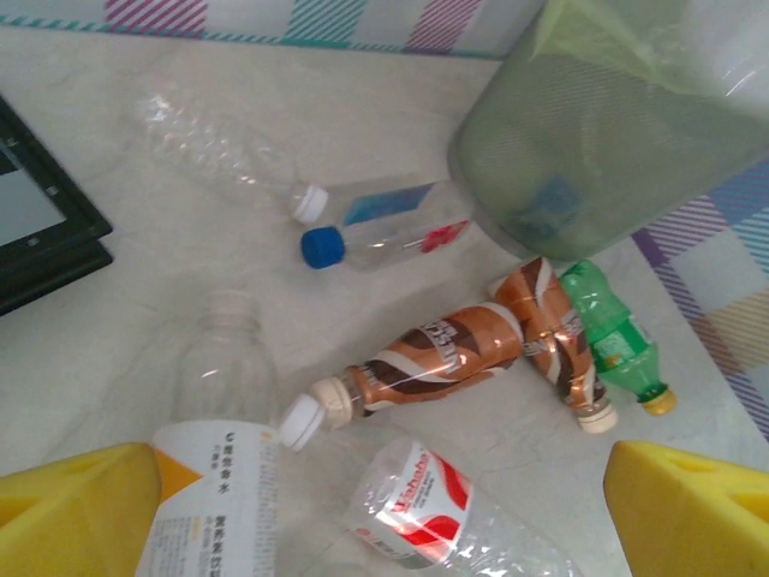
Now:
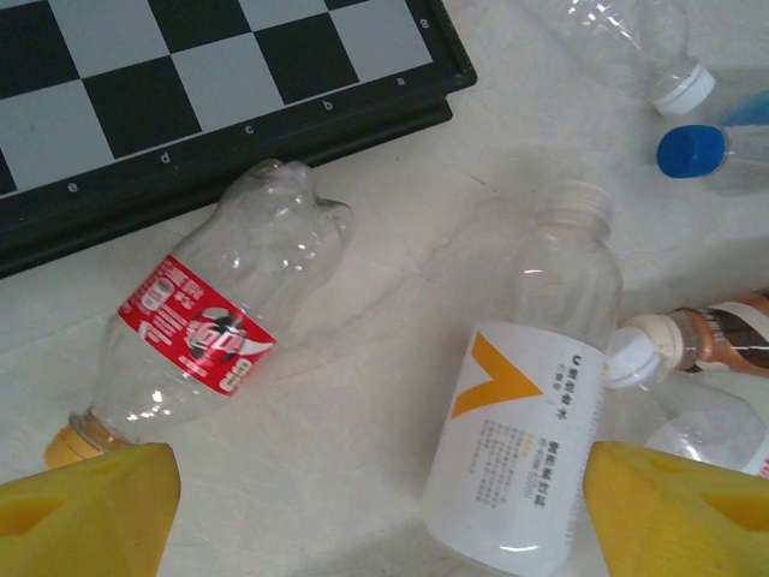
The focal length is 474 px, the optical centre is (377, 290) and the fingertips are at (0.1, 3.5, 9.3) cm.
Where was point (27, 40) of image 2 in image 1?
out of view
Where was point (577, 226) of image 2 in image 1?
[230, 327]
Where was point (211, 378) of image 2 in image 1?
out of view
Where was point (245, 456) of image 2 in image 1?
out of view
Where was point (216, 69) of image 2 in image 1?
out of view
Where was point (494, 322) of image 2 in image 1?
[164, 427]
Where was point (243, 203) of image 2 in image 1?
out of view
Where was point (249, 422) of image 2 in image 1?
out of view
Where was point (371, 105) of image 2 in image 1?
[3, 267]
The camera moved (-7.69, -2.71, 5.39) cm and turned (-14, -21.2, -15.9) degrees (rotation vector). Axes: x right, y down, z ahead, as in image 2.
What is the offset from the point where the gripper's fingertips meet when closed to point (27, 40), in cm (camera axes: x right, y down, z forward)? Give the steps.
Same point in image 1: out of view, so can't triangulate
Depth ≈ 20.5 cm
Right of the camera ≈ -15.4 cm
Down from the camera ≈ -10.9 cm
Offset = (right, down, depth) − fingertips = (-15.4, -10.9, 20.5) − (0.1, 3.5, 9.3) = (-15.5, -14.4, 11.2) cm
Would closing now pinch that exact spot? no
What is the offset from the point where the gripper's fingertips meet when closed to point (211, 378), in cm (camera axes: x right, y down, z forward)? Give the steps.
Same point in image 1: out of view, so can't triangulate
Depth ≈ 18.6 cm
Right of the camera = (x − centre x) × depth / focal length = (211 − 377) × 18.6 / 474 = -6.5 cm
Down from the camera = (y − centre y) × depth / focal length = (378 − 290) × 18.6 / 474 = 3.5 cm
Offset = (right, down, depth) − fingertips = (-6.5, 3.5, 18.6) − (0.1, 3.5, 9.3) = (-6.6, 0.0, 9.3) cm
Would closing now pinch that exact spot? no
